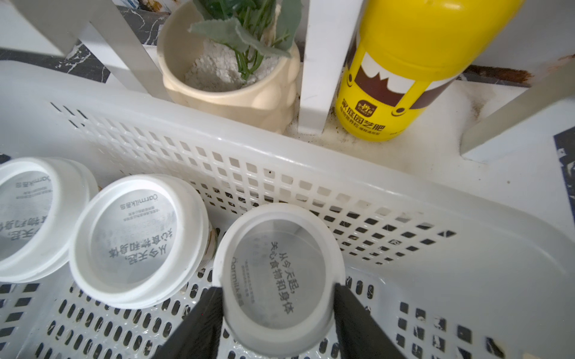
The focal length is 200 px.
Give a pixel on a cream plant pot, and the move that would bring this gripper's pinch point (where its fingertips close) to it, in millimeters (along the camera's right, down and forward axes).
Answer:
(237,93), offset (-25, -100, 25)

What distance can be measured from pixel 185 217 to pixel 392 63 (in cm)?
14.6

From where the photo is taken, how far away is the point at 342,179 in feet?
0.32

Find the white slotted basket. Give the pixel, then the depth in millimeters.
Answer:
(279,152), 100 millimeters

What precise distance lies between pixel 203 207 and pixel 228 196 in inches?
1.30

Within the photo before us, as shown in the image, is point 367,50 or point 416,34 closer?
point 416,34

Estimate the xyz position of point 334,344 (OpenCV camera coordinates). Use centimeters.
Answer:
(4.4, 12.1, 16.0)

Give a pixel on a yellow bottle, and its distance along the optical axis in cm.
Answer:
(414,62), 11.5 cm

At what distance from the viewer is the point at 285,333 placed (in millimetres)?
86

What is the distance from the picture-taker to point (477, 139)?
0.18m

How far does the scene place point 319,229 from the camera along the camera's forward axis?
107 mm

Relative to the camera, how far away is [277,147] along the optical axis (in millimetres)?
100

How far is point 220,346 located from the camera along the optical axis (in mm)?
162

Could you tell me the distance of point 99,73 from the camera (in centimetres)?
26.2

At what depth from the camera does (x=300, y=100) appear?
157mm

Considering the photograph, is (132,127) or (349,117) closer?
(132,127)

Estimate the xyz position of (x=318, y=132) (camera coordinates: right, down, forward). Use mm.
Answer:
(38, -44, 192)

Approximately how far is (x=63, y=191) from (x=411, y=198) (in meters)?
0.19

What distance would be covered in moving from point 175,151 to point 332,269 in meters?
0.11

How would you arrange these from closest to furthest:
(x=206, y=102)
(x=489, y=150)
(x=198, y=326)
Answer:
(x=198, y=326)
(x=206, y=102)
(x=489, y=150)
